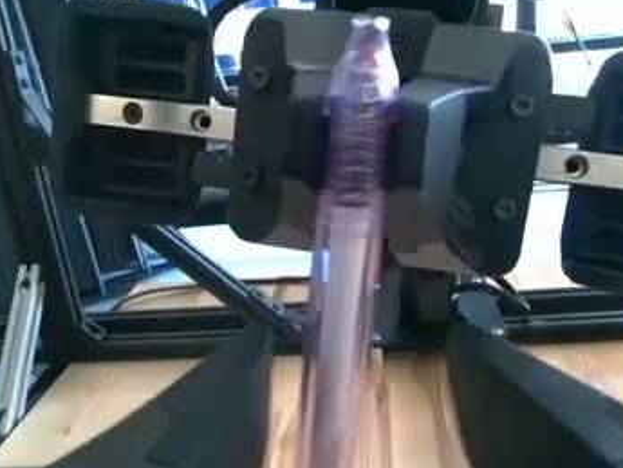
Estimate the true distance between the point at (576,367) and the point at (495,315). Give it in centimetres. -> It comes to 7.9 cm.
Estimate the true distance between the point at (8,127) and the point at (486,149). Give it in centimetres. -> It comes to 47.3 cm.
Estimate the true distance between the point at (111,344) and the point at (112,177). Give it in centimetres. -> It comes to 44.2 cm.
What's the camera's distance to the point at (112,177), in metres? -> Roughly 0.161 m.
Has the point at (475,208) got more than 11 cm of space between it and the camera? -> yes
